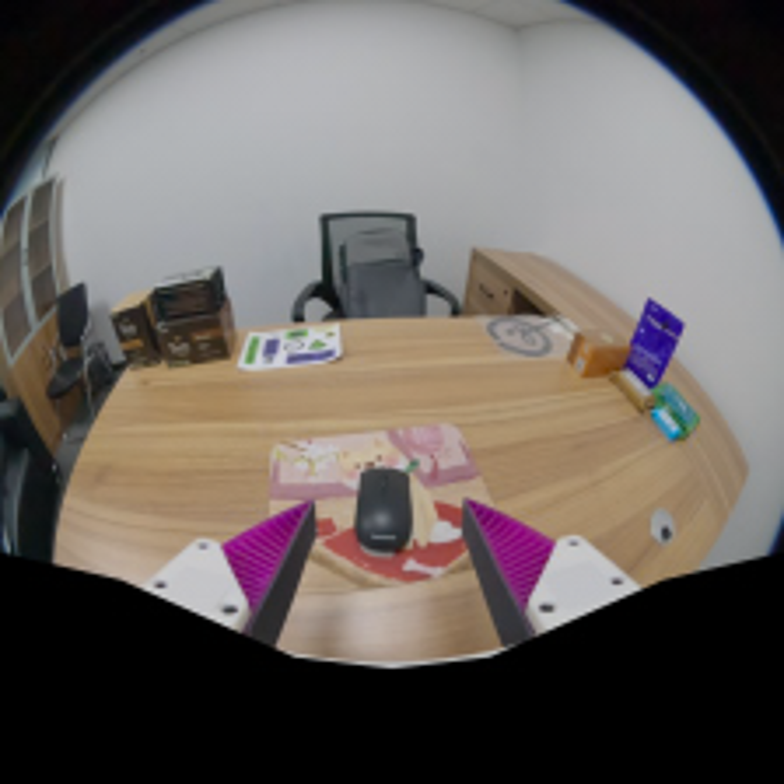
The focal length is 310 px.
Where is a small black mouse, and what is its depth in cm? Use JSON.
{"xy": [383, 519], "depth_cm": 28.3}
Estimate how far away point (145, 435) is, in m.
0.365
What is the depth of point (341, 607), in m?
0.237
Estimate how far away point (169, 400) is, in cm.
43.0
